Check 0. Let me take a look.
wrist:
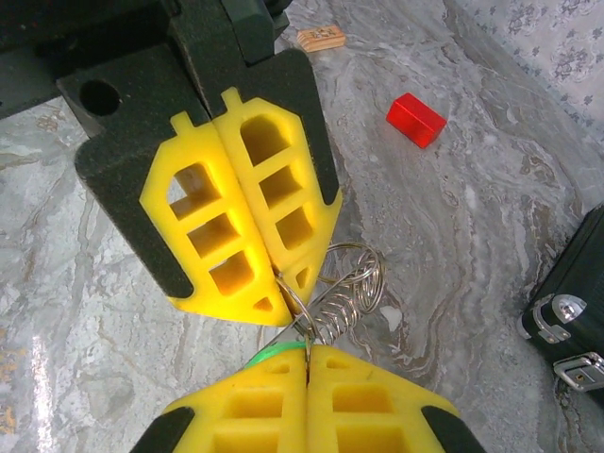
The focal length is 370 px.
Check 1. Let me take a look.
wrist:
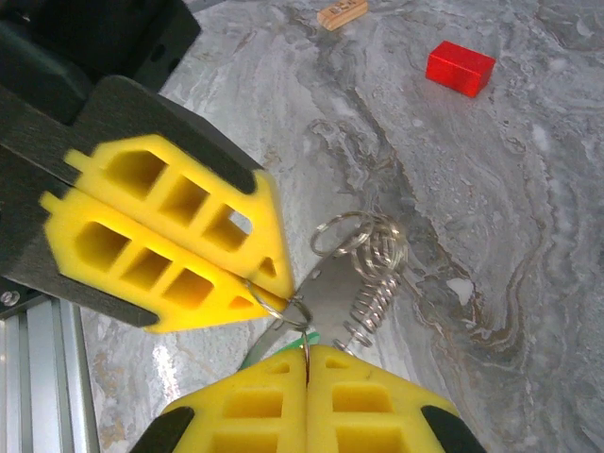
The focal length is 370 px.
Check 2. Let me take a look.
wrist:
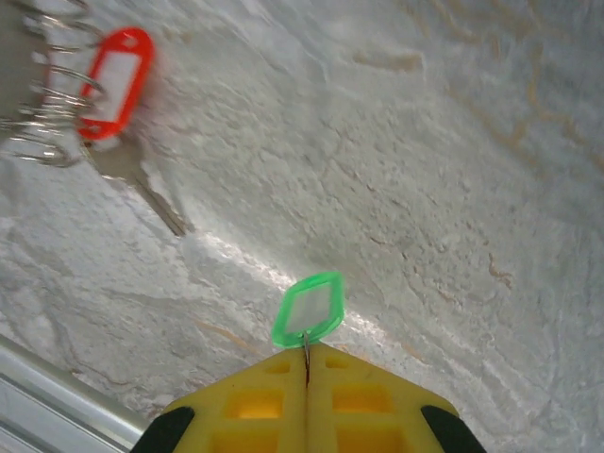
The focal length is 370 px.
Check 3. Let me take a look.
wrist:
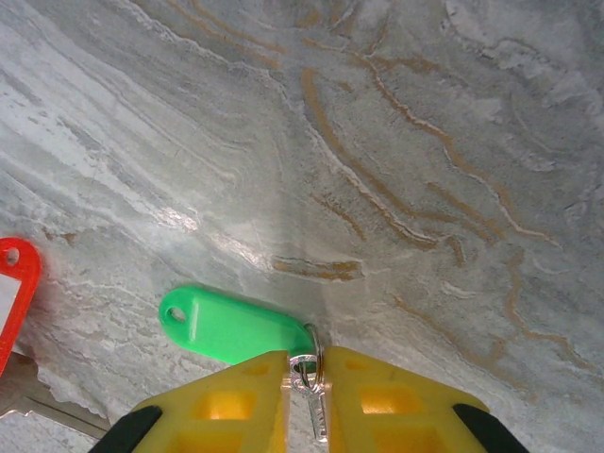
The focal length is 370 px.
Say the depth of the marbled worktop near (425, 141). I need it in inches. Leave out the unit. 3.4
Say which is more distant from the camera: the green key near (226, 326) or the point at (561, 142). green key near (226, 326)
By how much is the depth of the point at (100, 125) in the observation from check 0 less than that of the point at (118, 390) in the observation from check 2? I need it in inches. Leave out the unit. 4.6
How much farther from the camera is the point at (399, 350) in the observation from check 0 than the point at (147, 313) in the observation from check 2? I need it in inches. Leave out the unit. 5.1
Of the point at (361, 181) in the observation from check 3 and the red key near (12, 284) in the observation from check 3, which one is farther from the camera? red key near (12, 284) in the observation from check 3
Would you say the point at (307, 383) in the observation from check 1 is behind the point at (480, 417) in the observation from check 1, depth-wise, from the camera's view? No
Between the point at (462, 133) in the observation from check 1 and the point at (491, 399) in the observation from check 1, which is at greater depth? point at (462, 133) in the observation from check 1
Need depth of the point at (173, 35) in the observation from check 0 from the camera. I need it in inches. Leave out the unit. 2.6
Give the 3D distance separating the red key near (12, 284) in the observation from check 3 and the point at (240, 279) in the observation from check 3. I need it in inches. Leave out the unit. 2.9
